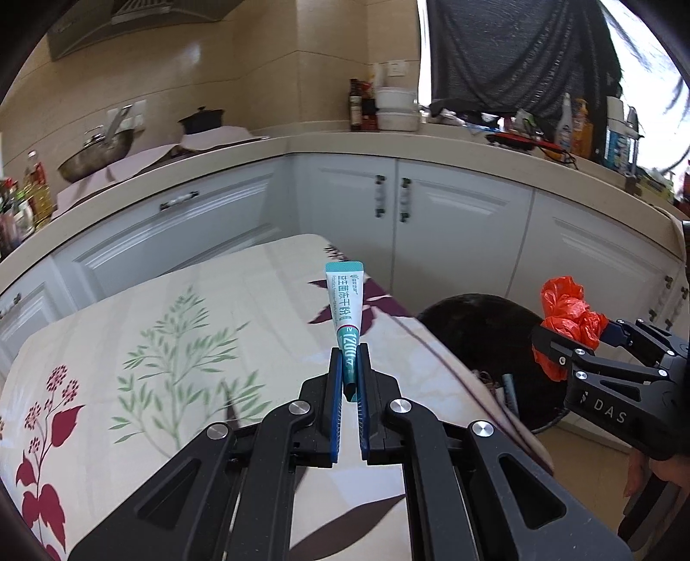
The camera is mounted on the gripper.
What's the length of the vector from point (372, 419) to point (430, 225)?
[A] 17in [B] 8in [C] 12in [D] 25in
[D] 25in
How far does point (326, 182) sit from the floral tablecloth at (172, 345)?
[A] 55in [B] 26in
[B] 26in
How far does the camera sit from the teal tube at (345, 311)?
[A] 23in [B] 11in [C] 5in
[C] 5in
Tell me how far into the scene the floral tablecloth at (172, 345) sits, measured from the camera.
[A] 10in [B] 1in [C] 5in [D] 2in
[A] 10in
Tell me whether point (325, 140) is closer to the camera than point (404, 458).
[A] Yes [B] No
[B] No
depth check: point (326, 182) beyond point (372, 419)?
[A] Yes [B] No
[A] Yes
